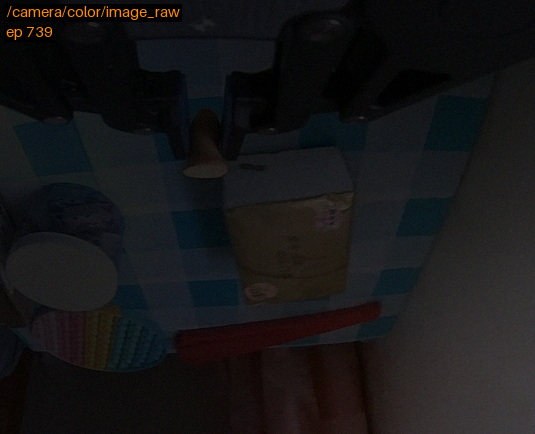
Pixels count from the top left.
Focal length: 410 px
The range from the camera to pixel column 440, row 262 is 422 mm.
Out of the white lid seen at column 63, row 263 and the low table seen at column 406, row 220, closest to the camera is the white lid.
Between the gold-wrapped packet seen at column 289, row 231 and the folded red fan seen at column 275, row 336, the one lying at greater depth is the folded red fan.
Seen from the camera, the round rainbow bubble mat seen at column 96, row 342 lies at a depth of 520 mm.
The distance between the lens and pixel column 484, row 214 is 330 mm.
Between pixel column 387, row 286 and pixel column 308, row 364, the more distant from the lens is pixel column 308, row 364.
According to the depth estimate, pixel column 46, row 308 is 460 mm from the camera.
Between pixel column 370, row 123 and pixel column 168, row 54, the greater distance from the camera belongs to pixel column 370, row 123.
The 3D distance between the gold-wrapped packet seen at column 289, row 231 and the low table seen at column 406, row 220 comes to 161 mm.
